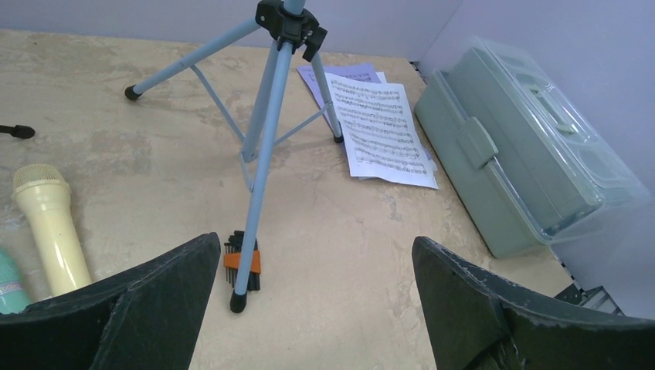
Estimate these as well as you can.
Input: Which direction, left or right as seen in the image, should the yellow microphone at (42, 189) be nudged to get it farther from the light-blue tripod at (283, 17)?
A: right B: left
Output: B
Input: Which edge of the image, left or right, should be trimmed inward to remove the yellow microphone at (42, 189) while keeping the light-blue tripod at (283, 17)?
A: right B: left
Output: B
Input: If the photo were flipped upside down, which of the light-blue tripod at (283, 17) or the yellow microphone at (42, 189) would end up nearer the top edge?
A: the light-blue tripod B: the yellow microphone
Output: B
